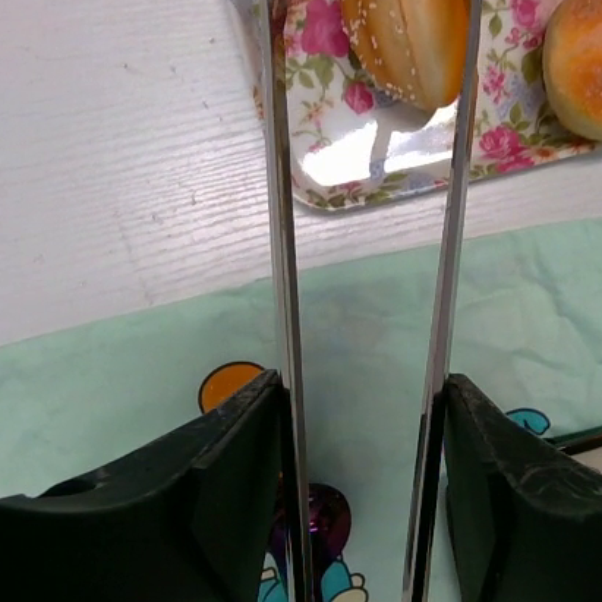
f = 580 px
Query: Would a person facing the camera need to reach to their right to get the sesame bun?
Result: no
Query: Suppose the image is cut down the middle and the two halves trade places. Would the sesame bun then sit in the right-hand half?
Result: no
